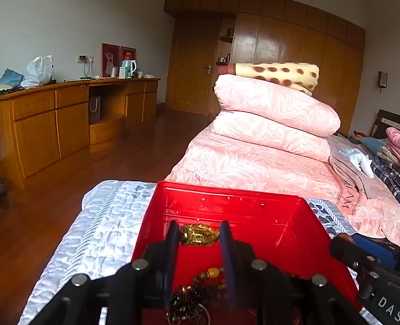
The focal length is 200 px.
Depth reading at the point at (192,63)? Roughly is fine. 364 centimeters
How far is the red plastic box at pixel (284,222) from where the picture was taken? Roughly is fine. 33 centimeters
Say the depth of the amber bead at pixel (214,272). Roughly is fine. 22 centimeters
Depth to the wooden sideboard at pixel (68,120), please. Roughly is fine. 133 centimeters
The point at (187,79) is it farther from camera than the pink bed at pixel (257,163)? (yes/no) yes
Along the viewing direction, how far away is the point at (157,209)? Roughly is fine. 28 centimeters
Distance between the point at (157,209) and the red plastic box at pixel (284,222) please
Roughly is fine. 22 centimeters
What's the distance to the point at (172,75) from the camera position? Roughly is fine. 384 centimeters
